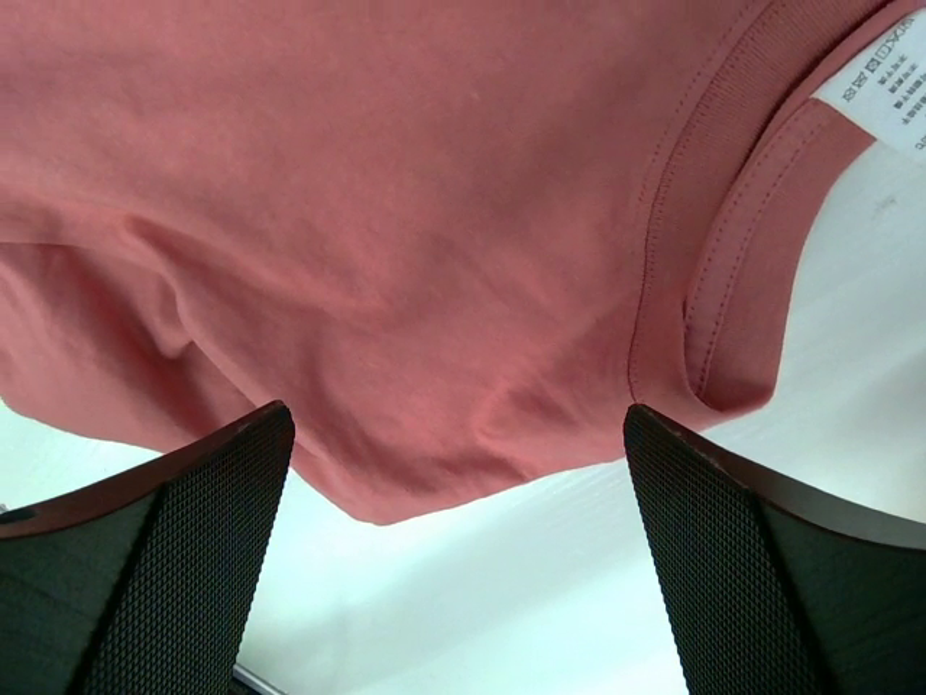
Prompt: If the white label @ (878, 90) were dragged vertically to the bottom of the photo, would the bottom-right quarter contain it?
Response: yes

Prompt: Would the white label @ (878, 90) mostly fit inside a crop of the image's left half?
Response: no

